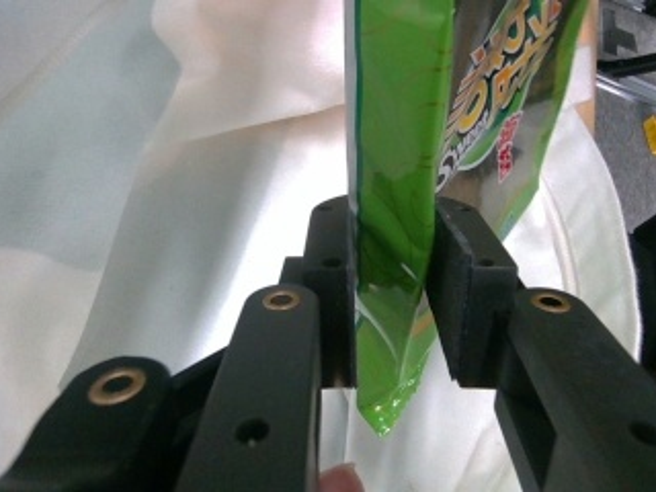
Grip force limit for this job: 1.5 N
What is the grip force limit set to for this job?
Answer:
The grip force limit is set to 1.5 N.
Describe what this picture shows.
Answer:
A black two-jawed gripper grasps a shiny green packet above a rumpled white sheet, with a bit of grey floor visible at the upper right.
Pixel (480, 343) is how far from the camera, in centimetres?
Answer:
8.3 centimetres
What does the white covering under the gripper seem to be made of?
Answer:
Some kind of fabric
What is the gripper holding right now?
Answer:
The gripper is holding a green snack packet between its jaws.
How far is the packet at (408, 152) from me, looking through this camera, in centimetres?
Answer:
8.5 centimetres
